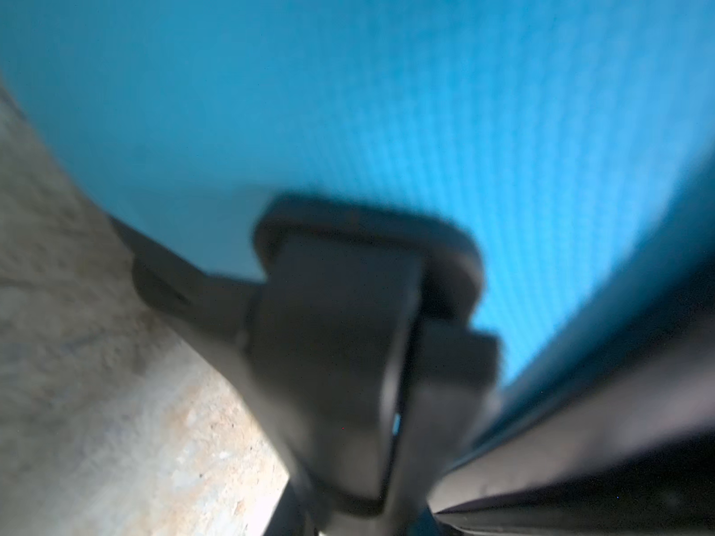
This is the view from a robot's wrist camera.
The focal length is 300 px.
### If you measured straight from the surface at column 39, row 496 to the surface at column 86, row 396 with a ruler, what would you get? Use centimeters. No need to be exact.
Approximately 2 centimeters.

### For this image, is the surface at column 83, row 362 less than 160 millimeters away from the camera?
Yes.

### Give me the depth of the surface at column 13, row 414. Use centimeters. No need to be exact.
Looks like 6 centimeters.

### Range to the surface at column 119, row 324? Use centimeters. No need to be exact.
8 centimeters from the camera.

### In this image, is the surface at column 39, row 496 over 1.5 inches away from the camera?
Yes.

